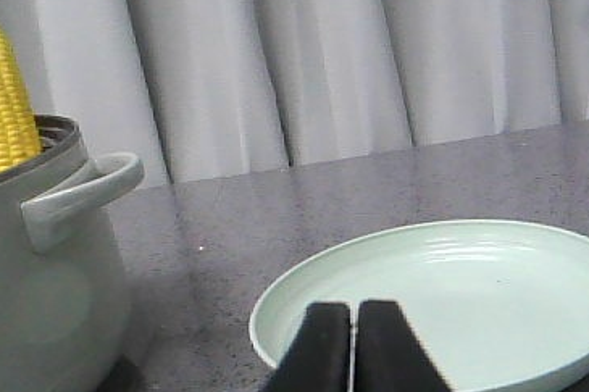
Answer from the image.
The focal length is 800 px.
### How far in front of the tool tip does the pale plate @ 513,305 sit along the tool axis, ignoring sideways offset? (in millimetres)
I'd say 276 millimetres.

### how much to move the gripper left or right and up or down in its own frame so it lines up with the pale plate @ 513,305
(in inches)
It's 4 inches right and 6 inches down in the gripper's frame.

